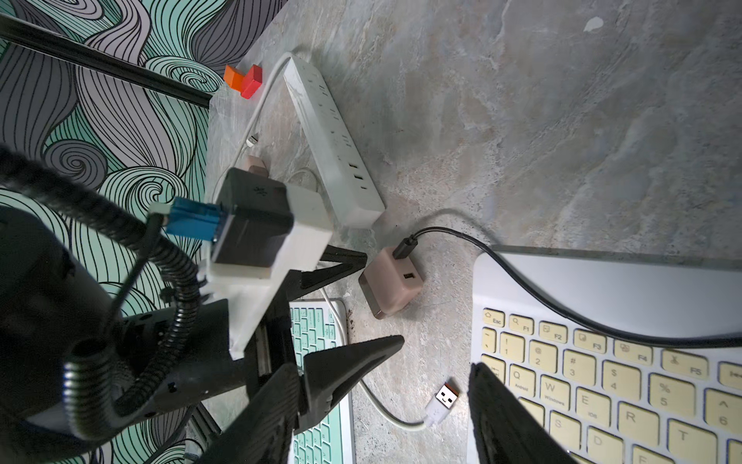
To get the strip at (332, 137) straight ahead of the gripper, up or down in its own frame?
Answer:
Up
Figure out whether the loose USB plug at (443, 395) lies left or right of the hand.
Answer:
Right
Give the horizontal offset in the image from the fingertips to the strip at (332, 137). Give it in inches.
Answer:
1.8 in to the left
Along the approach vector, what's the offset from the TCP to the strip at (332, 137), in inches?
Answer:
8.2 in
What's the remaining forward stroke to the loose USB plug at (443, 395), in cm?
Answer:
6.4 cm
